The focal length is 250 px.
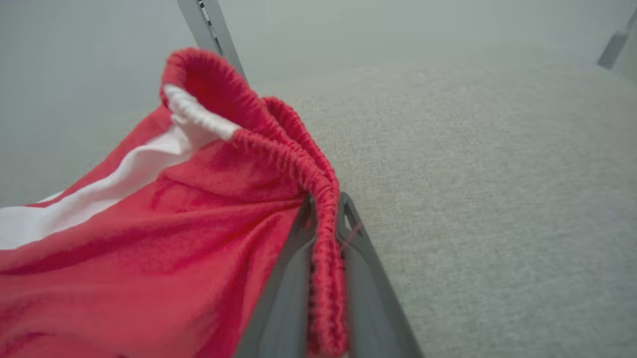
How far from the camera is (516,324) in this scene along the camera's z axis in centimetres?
10.1

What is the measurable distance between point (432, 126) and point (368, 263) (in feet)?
0.526

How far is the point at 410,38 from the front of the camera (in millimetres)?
543

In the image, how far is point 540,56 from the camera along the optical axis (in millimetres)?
255

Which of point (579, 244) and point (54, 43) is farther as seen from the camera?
point (54, 43)

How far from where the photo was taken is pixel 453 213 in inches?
5.52

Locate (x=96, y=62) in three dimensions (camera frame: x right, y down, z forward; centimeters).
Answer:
(-49.5, -26.1, 53.2)

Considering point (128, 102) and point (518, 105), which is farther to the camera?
point (128, 102)

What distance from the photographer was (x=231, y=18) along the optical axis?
0.501 m

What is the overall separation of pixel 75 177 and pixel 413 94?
1.043 feet

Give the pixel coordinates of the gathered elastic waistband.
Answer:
[294, 162]

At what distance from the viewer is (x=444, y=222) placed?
0.137 m

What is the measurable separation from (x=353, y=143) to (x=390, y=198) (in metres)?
0.058

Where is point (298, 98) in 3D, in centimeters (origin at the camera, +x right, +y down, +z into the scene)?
(-2.1, -8.4, 25.9)

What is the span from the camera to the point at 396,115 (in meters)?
0.211

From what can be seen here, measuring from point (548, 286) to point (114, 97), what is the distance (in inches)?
31.87

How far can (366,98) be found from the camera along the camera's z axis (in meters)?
0.239

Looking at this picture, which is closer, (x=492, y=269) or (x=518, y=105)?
(x=492, y=269)
